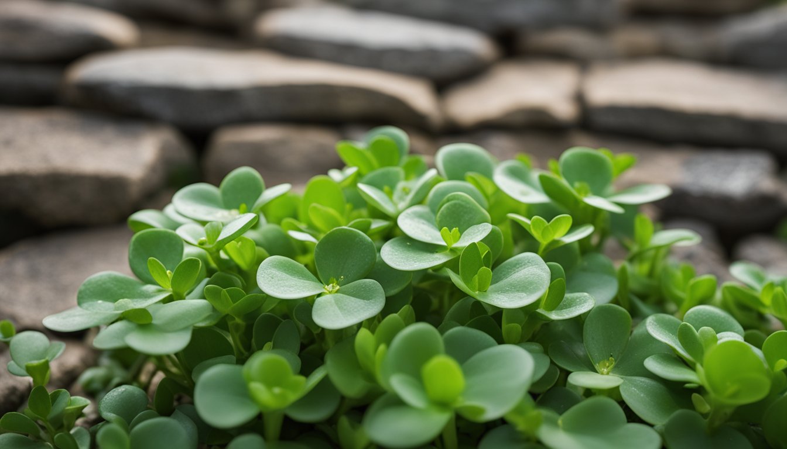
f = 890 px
The direct distance between the gray stone at (245,88) and the thick fleshy leaf at (116,293) works out to 247 millimeters.
Between the thick fleshy leaf at (116,293) and the gray stone at (245,88), the object deeper in the scene is the gray stone.
distance from the spot at pixel (163,97) to the spot at pixel (322,53) is roughly 120 millimeters
The distance separating the spot at pixel (329,248) and the spot at pixel (185,317) is roughly 47 millimeters.
The depth of the spot at pixel (322,53) is 571 millimeters.
Measured from the camera, the farther of the spot at pixel (163,97) and the spot at pixel (185,317) is the spot at pixel (163,97).
